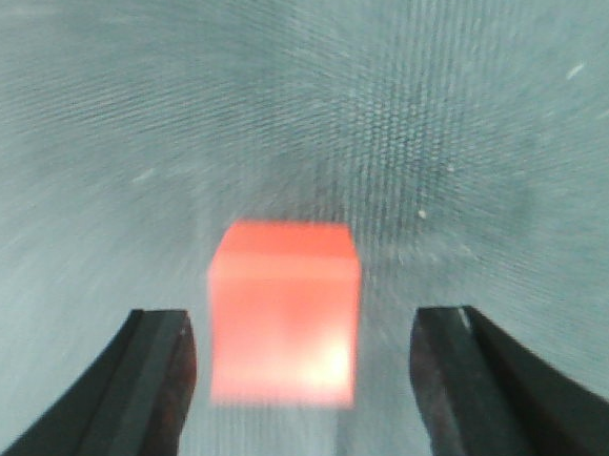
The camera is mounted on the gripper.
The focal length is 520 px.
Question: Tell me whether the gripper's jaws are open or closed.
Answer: The gripper's jaws are open, with a gap between them.

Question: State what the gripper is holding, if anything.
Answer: The gripper doesn't appear to be holding anything.

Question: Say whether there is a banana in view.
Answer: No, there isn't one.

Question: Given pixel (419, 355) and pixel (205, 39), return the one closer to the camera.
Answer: Pixel (419, 355), by the look of it.

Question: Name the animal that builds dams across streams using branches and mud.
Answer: The beaver builds dams from branches and mud.

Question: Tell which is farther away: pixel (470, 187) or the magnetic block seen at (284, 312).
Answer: Pixel (470, 187), it's more distant.

